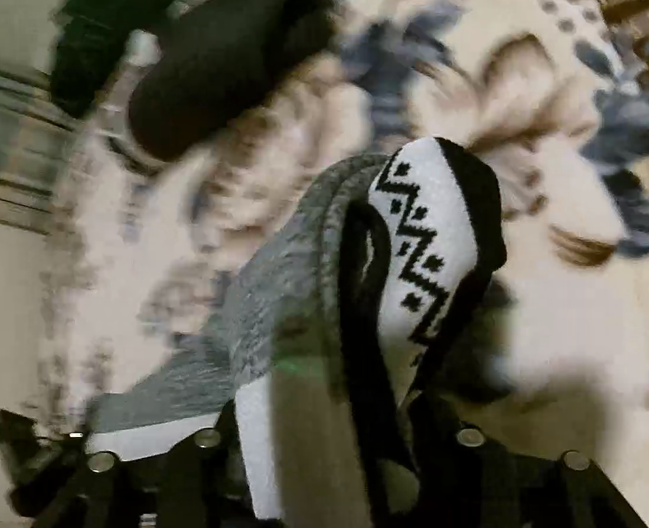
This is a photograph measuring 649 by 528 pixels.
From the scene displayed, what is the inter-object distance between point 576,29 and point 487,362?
18.9cm

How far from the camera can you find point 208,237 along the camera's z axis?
33.9 centimetres

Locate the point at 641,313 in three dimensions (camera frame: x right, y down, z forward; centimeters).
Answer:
(13.3, 2.0, 10.9)

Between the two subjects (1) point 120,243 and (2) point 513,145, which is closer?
(2) point 513,145

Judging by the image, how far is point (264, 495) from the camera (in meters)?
0.064

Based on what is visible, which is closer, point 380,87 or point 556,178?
point 556,178

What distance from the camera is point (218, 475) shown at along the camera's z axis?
0.247 feet

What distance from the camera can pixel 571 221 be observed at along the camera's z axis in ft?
0.450

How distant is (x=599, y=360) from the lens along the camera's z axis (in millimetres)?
119

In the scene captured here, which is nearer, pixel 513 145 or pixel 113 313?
pixel 513 145

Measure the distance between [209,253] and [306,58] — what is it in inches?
7.83

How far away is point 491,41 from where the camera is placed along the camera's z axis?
174 millimetres

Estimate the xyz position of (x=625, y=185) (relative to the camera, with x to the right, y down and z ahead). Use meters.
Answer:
(0.134, -0.037, 0.120)

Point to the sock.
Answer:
(281, 287)

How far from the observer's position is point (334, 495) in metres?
0.064

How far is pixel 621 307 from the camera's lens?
0.381ft

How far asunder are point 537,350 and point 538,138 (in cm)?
10.3

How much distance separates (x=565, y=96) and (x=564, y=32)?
0.152 ft
